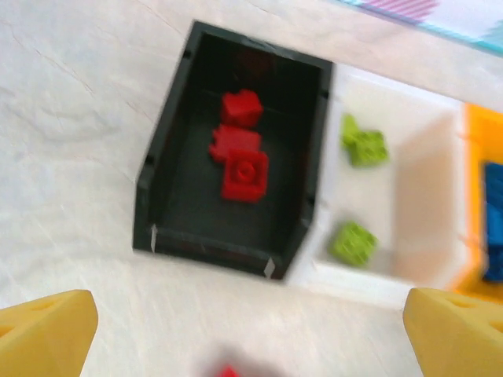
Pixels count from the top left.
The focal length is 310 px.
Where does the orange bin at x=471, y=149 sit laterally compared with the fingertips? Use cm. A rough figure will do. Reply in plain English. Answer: I need to move sideways to line up with the orange bin at x=471, y=149, and the move is 19 centimeters right.
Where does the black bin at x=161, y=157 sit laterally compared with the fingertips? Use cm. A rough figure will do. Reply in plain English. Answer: I need to move sideways to line up with the black bin at x=161, y=157, and the move is 6 centimeters left.
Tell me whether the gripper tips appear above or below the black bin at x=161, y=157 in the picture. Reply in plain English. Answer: In the picture, the gripper tips are below the black bin at x=161, y=157.
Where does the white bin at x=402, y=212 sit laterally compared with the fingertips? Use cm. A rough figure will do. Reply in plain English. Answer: I need to move sideways to line up with the white bin at x=402, y=212, and the move is 15 centimeters right.
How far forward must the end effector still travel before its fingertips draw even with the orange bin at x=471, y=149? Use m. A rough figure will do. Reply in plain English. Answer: Along where the gripper points, the separation between its tips and the orange bin at x=471, y=149 is 0.17 meters.
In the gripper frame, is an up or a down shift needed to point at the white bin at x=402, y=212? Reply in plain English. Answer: To aim directly at the white bin at x=402, y=212, the end effector must shift, in its own frame, down.
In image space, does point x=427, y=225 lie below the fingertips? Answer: No.
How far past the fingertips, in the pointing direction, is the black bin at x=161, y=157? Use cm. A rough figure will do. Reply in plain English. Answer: Counting only the direction the gripper points, the black bin at x=161, y=157 is ahead of the jaw tips by 13 centimeters.
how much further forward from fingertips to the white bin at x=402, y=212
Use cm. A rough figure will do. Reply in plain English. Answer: The gripper's remaining advance to be level with the white bin at x=402, y=212 is 19 centimeters.
